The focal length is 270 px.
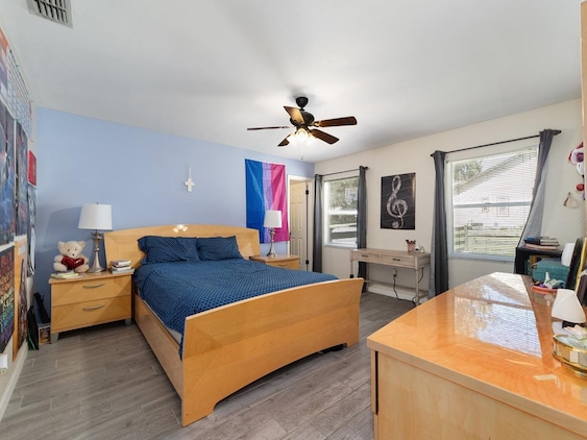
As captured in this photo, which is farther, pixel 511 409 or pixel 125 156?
pixel 125 156

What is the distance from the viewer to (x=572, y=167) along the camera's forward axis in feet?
9.16

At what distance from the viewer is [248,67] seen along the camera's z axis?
7.02 feet

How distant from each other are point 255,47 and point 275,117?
1.24m

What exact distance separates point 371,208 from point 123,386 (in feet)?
12.9

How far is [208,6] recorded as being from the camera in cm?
157

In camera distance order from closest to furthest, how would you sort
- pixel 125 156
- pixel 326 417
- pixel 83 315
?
pixel 326 417 < pixel 83 315 < pixel 125 156

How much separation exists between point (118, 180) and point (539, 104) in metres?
4.83

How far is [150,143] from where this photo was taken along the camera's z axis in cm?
357

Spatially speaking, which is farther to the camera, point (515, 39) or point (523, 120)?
point (523, 120)

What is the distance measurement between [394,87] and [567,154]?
1.94 meters

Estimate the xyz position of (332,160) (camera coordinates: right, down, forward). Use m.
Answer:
(0.72, -1.14, 5.20)

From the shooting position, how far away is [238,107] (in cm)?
290

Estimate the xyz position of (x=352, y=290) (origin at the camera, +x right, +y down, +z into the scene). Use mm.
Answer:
(518, 622, 2418)

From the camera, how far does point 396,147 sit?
4205mm

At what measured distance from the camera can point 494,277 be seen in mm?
2003

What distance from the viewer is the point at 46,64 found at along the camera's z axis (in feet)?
6.83

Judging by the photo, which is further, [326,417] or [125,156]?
[125,156]

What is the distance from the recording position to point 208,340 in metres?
1.59

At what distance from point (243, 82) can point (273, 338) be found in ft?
7.00

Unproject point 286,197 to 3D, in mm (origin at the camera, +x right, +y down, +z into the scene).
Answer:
(-149, -417, 5053)

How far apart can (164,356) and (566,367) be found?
7.19 feet

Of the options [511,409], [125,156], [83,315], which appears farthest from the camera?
[125,156]
